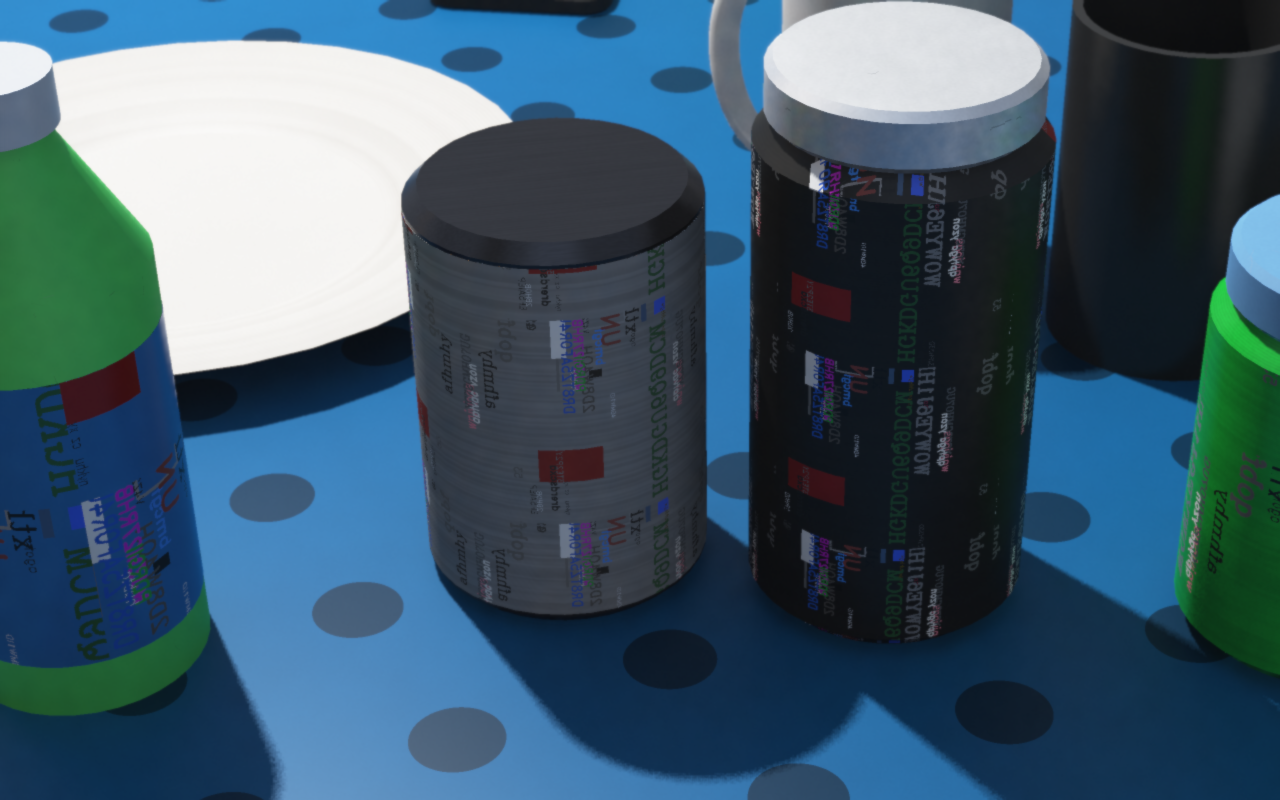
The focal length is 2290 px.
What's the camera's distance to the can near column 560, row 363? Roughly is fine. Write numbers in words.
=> fifty-four centimetres
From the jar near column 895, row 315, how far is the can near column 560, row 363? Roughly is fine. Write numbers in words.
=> eight centimetres
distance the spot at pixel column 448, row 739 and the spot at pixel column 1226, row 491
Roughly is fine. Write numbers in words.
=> nineteen centimetres
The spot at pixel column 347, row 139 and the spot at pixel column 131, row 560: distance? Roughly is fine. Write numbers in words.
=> thirty centimetres
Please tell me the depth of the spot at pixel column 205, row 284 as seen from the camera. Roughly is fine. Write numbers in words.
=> seventy-three centimetres
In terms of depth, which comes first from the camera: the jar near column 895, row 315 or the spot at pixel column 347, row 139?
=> the jar near column 895, row 315
